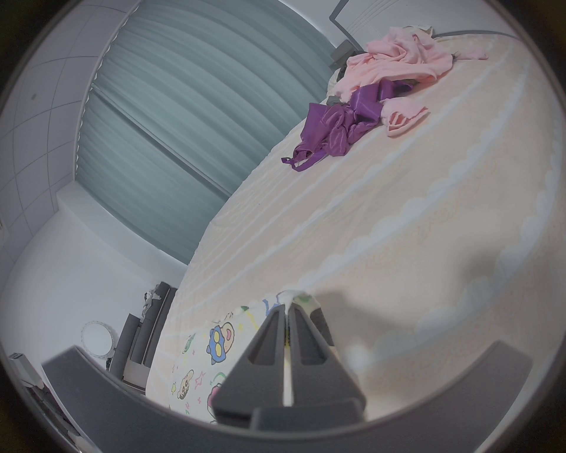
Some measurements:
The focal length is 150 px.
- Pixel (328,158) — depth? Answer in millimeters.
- ~262 mm
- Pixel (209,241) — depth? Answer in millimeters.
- ~750 mm
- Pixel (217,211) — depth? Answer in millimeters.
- ~1619 mm
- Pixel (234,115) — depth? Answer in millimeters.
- ~1085 mm
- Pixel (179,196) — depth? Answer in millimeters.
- ~1482 mm
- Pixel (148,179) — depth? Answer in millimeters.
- ~1323 mm
